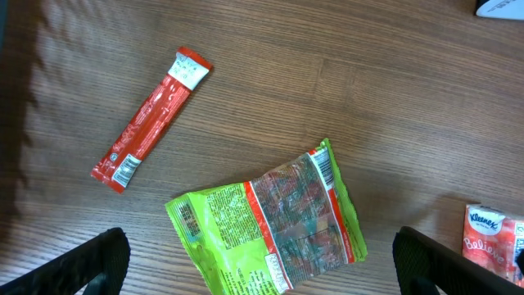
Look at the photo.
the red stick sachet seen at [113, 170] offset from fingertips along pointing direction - 14.5 cm.
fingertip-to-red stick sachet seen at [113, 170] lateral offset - Left 14.2 cm.
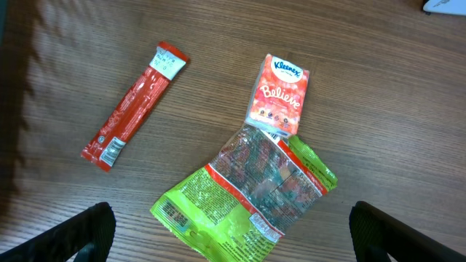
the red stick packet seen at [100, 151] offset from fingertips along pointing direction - 14.5 cm.
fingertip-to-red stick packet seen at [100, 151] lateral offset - Left 14.2 cm.
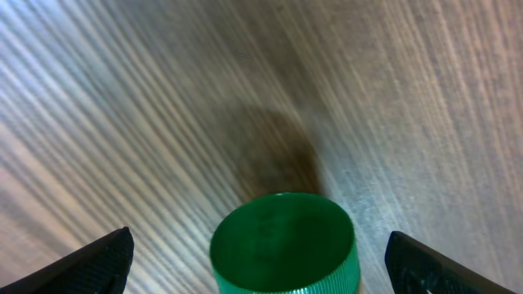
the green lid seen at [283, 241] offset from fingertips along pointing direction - 1.5 cm.
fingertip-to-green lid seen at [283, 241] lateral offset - Right 1.1 cm.
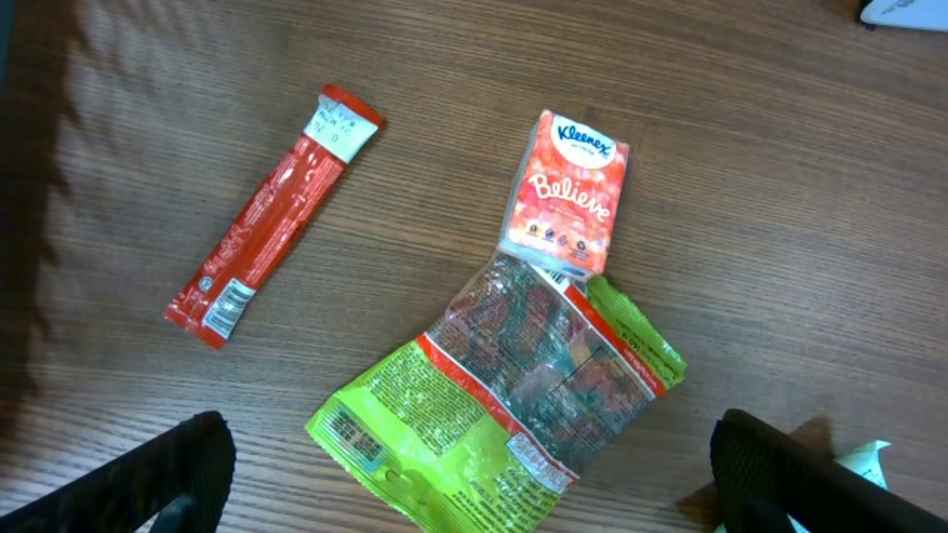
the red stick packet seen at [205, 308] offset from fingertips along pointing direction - 14.5 cm.
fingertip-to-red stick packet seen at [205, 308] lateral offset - Left 14.2 cm.
